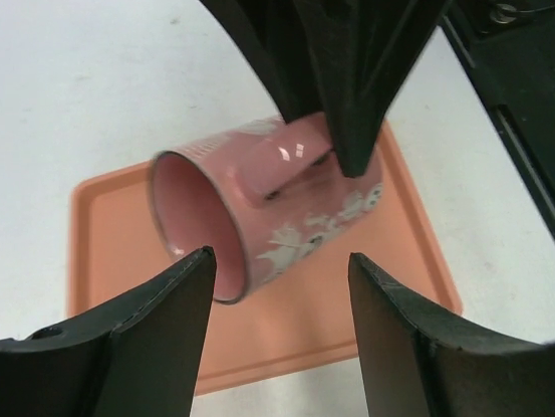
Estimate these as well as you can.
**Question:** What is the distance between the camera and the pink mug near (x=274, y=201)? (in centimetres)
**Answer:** 17.8 cm.

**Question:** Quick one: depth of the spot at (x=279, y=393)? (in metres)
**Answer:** 0.347 m.

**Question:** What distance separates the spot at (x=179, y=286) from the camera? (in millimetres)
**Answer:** 109 mm.

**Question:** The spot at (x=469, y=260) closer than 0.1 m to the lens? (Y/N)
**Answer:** N.

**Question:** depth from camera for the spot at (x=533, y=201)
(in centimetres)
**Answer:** 37.8 cm.

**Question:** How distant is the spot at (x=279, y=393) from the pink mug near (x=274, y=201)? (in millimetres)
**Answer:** 238 mm.

